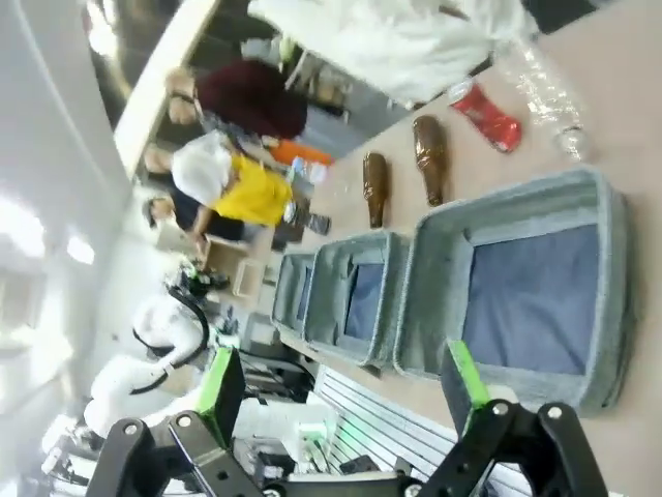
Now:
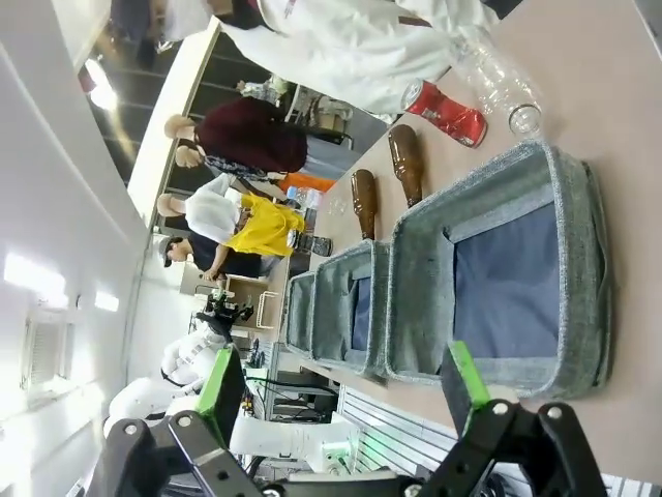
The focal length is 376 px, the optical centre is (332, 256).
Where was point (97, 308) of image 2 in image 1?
[73, 259]
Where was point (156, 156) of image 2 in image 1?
[148, 105]
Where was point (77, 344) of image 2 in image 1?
[48, 295]
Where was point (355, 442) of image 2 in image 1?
[332, 426]
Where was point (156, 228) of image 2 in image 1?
[139, 180]
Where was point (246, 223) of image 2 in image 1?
[234, 186]
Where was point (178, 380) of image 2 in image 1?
[150, 342]
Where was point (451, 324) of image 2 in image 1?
[461, 326]
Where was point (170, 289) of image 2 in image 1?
[146, 244]
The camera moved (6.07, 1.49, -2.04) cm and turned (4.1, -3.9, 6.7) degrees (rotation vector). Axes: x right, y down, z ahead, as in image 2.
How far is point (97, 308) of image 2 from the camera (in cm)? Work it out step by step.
Same point in image 1: (73, 259)
Lens distortion: too large to triangulate
Depth by eye ~ 361.3 cm
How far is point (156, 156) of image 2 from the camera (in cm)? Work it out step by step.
Same point in image 1: (148, 105)
Lens distortion: too large to triangulate
Depth by eye ~ 459.1 cm
